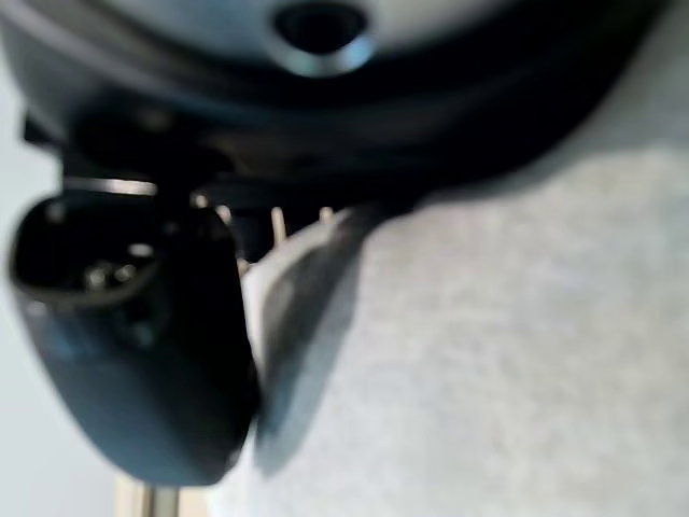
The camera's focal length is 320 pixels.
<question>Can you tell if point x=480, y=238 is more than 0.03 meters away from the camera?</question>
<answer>yep</answer>
